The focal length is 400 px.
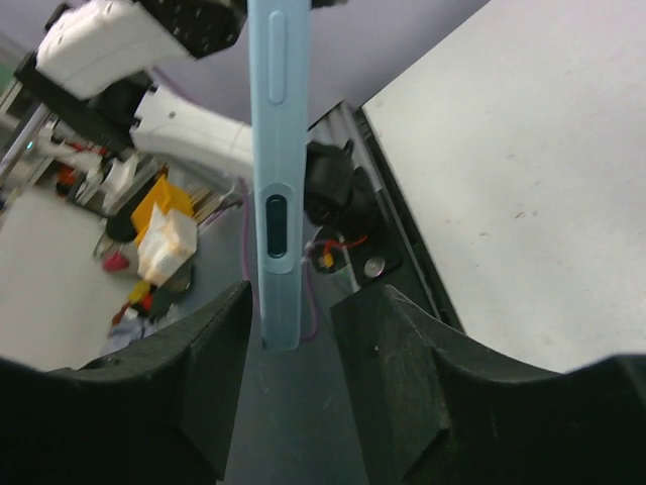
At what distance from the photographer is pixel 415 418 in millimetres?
94

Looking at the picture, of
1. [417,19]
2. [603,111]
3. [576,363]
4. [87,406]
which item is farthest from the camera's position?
[417,19]

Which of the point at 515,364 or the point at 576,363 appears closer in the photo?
the point at 515,364

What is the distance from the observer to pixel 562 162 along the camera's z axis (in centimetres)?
43.1

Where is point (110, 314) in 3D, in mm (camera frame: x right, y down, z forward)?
(-1386, 485, 2599)

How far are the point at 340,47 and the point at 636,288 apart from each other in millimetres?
565

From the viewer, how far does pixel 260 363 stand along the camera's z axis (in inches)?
23.75

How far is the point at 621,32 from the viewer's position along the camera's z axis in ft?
1.480

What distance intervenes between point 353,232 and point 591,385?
0.517m

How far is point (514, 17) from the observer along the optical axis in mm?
569

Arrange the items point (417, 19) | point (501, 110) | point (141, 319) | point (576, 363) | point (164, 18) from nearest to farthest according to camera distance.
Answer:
1. point (164, 18)
2. point (576, 363)
3. point (501, 110)
4. point (417, 19)
5. point (141, 319)

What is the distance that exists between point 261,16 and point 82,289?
291.5 cm

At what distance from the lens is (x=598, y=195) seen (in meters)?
0.393

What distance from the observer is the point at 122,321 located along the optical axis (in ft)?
7.895

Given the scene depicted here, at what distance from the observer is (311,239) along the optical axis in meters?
0.656

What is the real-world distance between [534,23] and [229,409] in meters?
0.634

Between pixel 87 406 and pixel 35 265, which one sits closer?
pixel 87 406

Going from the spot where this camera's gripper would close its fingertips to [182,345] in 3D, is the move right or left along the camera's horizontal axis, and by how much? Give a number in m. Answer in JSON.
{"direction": "left", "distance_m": 0.027}

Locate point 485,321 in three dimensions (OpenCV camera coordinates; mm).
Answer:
(171, 84, 413)

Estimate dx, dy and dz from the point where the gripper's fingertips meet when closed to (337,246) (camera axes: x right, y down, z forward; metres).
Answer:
(0.028, -0.011, 0.442)

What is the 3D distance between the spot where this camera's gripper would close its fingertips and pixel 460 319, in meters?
0.330

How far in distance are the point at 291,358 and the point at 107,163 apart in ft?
3.791

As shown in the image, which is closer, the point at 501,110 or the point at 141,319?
the point at 501,110

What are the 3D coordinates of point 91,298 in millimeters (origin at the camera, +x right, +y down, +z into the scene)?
(-1488, 372, 2553)

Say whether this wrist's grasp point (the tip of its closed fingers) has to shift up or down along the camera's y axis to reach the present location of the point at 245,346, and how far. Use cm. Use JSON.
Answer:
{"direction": "down", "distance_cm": 1.9}

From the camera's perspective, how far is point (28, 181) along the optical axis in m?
2.601

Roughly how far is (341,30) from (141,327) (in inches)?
82.68
